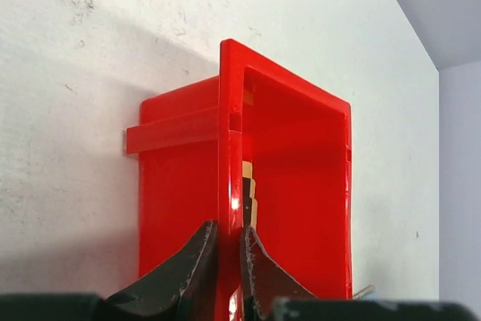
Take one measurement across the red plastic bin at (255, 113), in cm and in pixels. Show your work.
Actual size: about 12.9 cm
Edges: (140, 228), (349, 205)
Size in pixels = sqrt((349 - 140)^2 + (228 - 205)^2) = 210 px
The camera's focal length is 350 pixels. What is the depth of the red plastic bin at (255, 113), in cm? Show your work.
Depth = focal length * actual size / size in pixels = 350 * 12.9 / 210 = 21.5 cm
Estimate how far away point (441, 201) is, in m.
0.812
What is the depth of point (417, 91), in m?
0.668
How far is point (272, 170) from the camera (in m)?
0.253
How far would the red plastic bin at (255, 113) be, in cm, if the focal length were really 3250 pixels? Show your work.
Depth = focal length * actual size / size in pixels = 3250 * 12.9 / 210 = 199.6 cm
